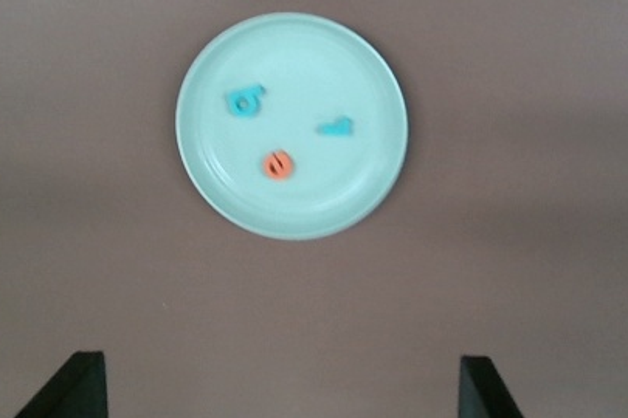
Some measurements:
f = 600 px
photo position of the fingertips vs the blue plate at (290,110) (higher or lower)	lower
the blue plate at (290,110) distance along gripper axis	37.8 centimetres
